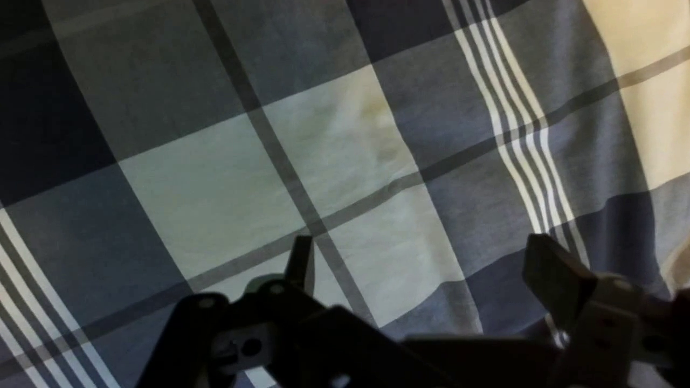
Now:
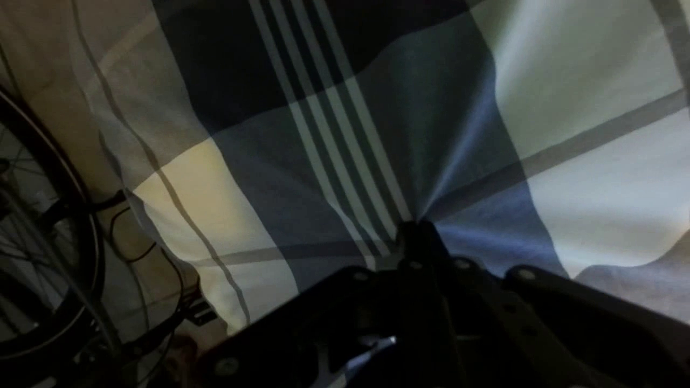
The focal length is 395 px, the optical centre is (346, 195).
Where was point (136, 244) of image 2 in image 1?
out of view
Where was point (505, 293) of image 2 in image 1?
on the gripper
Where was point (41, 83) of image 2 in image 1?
out of view
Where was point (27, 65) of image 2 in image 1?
out of view
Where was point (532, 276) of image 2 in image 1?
on the gripper
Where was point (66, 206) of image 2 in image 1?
out of view
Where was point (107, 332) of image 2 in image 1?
out of view
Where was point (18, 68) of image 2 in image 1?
out of view
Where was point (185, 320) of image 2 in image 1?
out of view
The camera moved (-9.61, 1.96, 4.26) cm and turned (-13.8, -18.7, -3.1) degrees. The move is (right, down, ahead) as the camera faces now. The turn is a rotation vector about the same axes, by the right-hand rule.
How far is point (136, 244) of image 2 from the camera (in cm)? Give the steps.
Match in image 1: out of view, so can't triangulate
Estimated depth ≈ 105.1 cm
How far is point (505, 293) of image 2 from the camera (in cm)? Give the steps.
Match in image 1: it moves with the camera, so can't triangulate
Estimated depth ≈ 10.4 cm
